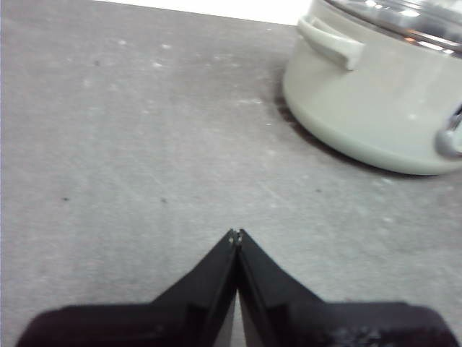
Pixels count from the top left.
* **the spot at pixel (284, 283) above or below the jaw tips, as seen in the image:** Below
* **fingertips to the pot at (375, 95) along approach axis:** 18.5 centimeters
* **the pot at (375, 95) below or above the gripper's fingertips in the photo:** Above
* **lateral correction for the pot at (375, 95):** Right
